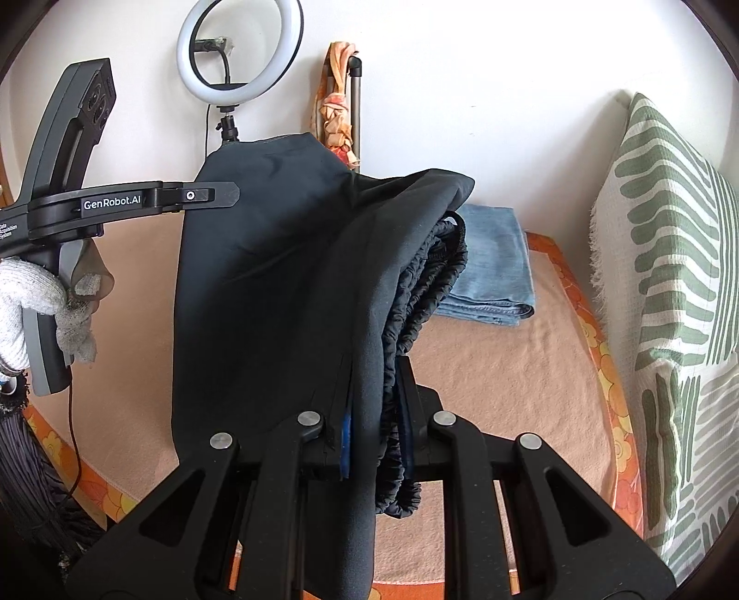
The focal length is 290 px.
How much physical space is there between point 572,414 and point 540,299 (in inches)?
7.90

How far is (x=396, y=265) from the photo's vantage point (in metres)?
0.10

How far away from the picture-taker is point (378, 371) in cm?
9.3

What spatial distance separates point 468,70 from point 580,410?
0.56m

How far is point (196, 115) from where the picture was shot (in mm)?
449

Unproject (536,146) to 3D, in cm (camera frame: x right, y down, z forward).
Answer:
(32.5, -28.5, 43.8)

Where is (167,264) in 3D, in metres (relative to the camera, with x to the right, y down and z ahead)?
(-0.356, -0.047, 0.405)

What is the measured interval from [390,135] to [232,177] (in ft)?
1.28

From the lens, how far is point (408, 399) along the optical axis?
8.5 cm

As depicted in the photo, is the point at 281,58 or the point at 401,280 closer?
the point at 401,280

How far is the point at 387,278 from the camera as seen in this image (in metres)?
0.10

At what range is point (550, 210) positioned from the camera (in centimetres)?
52.5

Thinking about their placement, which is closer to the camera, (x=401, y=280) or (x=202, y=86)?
(x=401, y=280)

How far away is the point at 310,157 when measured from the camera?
0.625 ft

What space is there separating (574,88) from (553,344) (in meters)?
0.48

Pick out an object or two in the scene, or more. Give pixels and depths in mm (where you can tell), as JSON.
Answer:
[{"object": "gathered elastic waistband", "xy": [416, 300]}, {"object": "bed", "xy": [499, 369], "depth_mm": 315}]

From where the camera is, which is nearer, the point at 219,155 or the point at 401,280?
the point at 401,280

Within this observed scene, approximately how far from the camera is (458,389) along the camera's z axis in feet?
0.97
